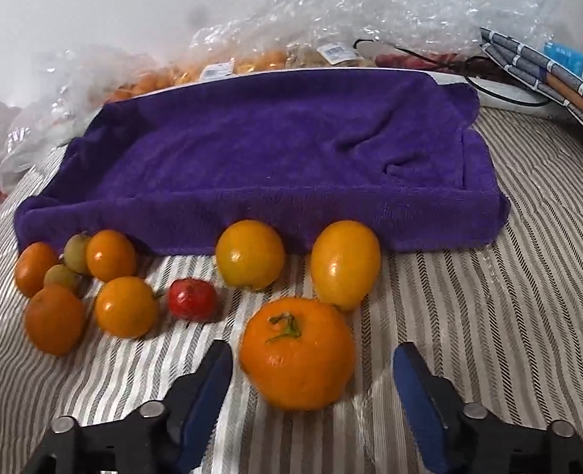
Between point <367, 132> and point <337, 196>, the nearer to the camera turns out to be point <337, 196>.
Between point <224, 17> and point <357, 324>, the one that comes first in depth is point <357, 324>.
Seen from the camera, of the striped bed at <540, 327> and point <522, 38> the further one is point <522, 38>.
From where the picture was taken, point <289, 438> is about 10.6 cm away.
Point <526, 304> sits 12.8 cm from the camera.
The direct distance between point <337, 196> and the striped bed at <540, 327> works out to 12.1 cm.
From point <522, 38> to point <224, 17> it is 45.0 cm.
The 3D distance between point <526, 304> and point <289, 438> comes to 13.1 cm.
